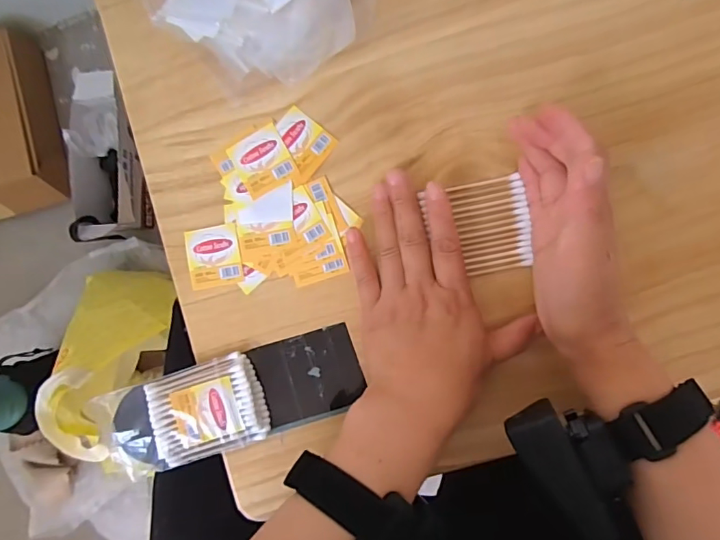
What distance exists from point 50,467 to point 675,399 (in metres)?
0.98

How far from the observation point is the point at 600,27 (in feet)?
1.06

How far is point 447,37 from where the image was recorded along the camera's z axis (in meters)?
0.34

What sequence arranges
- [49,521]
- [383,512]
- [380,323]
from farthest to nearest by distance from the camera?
[49,521] → [380,323] → [383,512]

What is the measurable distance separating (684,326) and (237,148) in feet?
1.07

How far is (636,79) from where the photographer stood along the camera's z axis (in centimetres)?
32.4

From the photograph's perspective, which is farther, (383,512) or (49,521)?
(49,521)

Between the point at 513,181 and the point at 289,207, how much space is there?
15.6 centimetres

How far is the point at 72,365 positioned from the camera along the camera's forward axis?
657 millimetres

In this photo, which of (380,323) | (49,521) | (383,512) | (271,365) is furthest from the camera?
(49,521)

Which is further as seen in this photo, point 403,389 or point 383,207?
point 383,207

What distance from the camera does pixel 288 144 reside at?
1.146 ft

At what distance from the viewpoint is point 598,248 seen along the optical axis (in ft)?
0.80

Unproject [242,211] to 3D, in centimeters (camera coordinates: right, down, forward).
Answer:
(-8.4, -4.2, 35.2)

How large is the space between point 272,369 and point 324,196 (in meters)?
0.13

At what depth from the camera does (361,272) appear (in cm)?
32.9

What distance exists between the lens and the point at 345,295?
34.3 centimetres

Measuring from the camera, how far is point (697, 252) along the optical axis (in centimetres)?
32.2

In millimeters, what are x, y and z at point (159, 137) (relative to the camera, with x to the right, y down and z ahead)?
(-147, -97, 361)

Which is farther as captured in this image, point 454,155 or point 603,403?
point 454,155

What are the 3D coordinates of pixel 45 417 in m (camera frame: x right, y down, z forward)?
(-0.400, 0.187, 0.630)

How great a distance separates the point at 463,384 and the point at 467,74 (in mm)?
209

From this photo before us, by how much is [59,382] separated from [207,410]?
0.33m
